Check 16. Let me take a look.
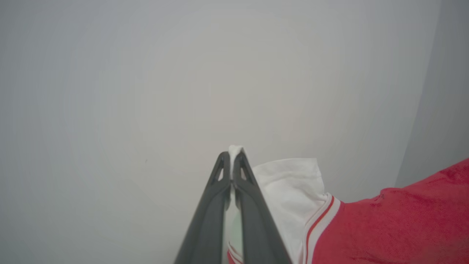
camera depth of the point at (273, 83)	400 millimeters
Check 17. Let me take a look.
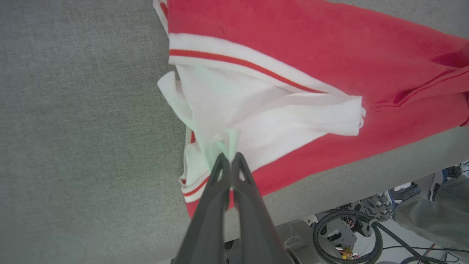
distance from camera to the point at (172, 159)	157 millimeters
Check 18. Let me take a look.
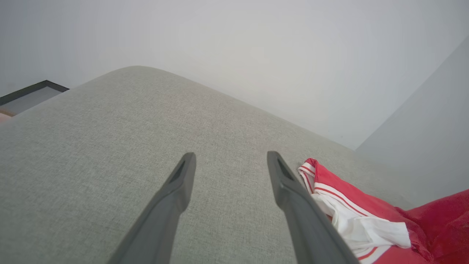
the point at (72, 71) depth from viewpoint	741 millimeters
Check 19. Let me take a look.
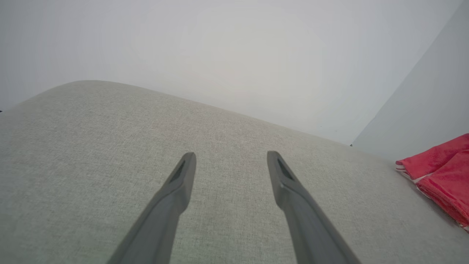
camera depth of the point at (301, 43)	520 millimeters
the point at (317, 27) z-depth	496 millimeters
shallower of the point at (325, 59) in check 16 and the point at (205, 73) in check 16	the point at (205, 73) in check 16
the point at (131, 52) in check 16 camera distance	319 millimeters
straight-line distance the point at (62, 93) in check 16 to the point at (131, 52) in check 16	143 millimeters
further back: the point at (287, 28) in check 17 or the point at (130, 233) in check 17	the point at (130, 233) in check 17
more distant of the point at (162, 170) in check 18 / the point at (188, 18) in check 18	the point at (188, 18) in check 18
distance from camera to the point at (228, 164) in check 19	251 millimeters
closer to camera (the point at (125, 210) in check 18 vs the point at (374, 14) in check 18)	the point at (125, 210) in check 18
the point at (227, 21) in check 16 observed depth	347 millimeters
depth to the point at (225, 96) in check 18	485 millimeters
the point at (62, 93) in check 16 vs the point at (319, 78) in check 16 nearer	the point at (62, 93) in check 16
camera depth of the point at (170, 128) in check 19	283 millimeters
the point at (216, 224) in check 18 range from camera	207 millimeters
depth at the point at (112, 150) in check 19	220 millimeters
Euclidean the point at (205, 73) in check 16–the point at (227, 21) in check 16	108 millimeters
